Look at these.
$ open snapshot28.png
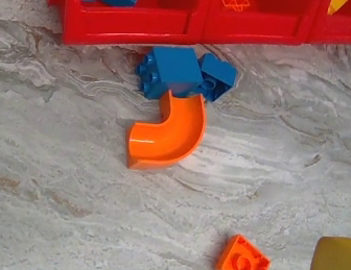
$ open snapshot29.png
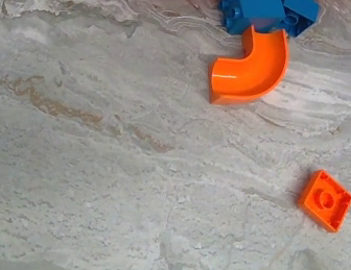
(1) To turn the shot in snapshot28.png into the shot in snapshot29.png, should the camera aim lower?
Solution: yes
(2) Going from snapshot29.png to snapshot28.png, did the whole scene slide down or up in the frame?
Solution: down
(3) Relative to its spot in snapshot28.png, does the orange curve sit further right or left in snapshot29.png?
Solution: right
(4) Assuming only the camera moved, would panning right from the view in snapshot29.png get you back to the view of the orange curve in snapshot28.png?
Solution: yes
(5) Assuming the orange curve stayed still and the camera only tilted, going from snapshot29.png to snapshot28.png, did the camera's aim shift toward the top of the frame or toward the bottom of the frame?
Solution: toward the top of the frame
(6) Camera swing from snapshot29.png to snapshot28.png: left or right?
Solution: right
